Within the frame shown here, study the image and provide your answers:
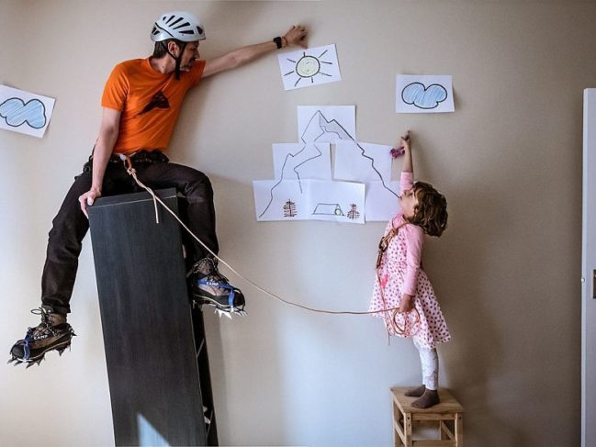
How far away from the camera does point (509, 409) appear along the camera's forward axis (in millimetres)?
2169

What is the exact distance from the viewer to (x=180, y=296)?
170cm

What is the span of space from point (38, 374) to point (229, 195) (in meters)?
1.20

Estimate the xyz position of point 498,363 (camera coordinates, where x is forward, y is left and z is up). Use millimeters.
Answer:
(2157, -937, -657)

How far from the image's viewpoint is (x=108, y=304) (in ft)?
5.68

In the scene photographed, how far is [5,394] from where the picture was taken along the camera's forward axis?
2.11 meters

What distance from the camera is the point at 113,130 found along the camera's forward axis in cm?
180

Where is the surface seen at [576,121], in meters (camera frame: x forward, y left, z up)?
(2.14, -1.29, 0.47)

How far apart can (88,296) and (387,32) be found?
1.81 metres

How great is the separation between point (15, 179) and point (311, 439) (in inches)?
71.0

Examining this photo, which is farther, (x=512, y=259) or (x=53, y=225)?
(x=512, y=259)

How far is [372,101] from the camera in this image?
2.09 meters

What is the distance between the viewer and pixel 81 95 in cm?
206

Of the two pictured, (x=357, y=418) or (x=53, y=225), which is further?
(x=357, y=418)

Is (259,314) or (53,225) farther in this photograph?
(259,314)

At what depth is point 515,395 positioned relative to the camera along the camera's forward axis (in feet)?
7.11

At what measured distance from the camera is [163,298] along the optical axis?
1703 mm

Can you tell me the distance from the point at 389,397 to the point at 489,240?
2.84ft

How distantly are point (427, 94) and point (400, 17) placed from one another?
0.37 meters

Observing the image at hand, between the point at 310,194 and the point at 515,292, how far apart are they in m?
1.06

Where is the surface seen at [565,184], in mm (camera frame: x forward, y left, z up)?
(2147, -1245, 180)
